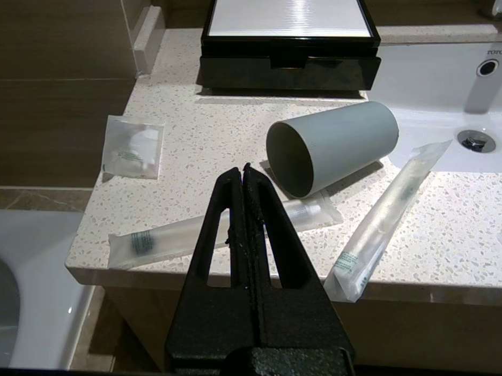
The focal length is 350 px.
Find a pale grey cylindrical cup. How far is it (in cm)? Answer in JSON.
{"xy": [323, 143], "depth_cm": 30.2}
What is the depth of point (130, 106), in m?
0.461
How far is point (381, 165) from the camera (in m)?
0.370
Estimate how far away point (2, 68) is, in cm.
50.8
